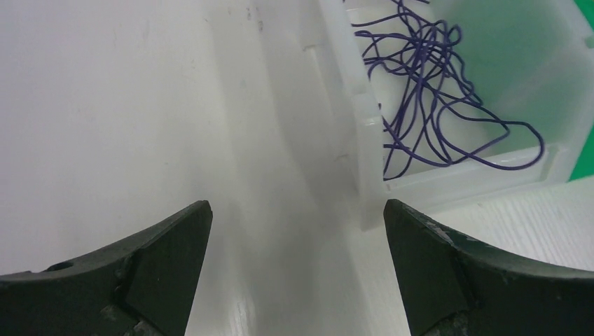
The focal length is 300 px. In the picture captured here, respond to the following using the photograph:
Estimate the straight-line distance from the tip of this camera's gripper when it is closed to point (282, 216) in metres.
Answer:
0.044

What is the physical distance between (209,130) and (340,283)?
132 mm

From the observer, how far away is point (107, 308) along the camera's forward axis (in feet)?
0.229

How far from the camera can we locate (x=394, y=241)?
137 millimetres

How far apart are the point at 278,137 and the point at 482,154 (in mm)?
137

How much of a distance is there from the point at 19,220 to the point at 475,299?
0.248 metres

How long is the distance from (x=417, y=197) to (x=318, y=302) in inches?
3.23

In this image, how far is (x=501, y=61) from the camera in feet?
0.603

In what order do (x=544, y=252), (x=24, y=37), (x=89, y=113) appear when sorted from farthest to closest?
(x=24, y=37)
(x=89, y=113)
(x=544, y=252)

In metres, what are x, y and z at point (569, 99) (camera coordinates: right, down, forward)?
(0.132, -0.034, 0.147)

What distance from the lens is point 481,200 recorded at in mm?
195

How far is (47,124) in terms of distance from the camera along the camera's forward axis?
0.688 feet

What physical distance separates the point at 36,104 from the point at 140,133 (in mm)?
82

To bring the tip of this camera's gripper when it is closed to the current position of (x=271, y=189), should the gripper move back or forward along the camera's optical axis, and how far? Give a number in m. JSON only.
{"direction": "forward", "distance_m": 0.047}

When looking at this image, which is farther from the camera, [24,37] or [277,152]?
[24,37]

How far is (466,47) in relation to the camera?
212mm

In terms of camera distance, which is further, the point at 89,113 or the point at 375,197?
the point at 89,113

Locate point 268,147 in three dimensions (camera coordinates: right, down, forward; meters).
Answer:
(-0.022, -0.015, 0.206)

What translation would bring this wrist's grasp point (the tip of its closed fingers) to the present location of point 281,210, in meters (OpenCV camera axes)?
(-0.011, 0.008, 0.043)

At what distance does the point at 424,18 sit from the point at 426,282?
0.679 feet

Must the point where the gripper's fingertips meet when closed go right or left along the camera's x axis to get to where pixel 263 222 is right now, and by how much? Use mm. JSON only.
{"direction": "left", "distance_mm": 22}

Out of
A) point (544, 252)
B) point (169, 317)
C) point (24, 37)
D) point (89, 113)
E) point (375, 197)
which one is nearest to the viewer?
point (169, 317)

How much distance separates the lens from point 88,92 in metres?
0.218

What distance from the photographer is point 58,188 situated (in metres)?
0.195

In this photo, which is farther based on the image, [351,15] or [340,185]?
[351,15]

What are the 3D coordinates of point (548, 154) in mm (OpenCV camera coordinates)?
(128, -8, 155)

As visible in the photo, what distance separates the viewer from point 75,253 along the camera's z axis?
182 mm
